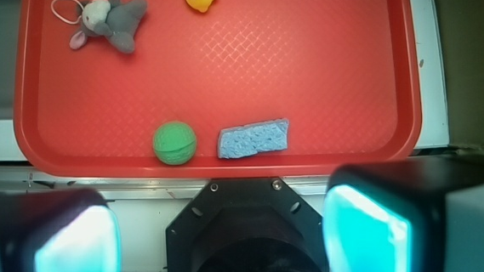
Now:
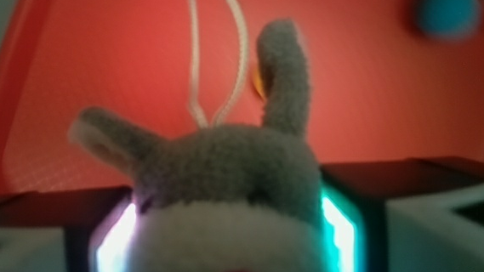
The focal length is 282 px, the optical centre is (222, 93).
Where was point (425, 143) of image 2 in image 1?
[325, 3]
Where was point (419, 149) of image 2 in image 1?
[322, 8]
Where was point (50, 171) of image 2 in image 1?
[73, 121]
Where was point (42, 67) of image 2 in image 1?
[47, 52]
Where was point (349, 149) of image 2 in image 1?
[271, 26]
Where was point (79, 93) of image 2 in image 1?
[77, 59]
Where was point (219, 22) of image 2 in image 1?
out of view
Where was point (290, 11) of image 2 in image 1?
out of view
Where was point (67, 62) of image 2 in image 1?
[63, 42]
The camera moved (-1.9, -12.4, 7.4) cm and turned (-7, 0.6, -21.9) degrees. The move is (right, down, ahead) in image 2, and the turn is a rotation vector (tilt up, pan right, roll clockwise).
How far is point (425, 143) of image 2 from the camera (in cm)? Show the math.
Match in image 1: (325, 3)
Lens distortion: too large to triangulate
Depth ≈ 21.2 cm
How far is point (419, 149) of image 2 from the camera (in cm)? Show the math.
Match in image 1: (322, 8)
Lens distortion: too large to triangulate
Depth ≈ 21.2 cm
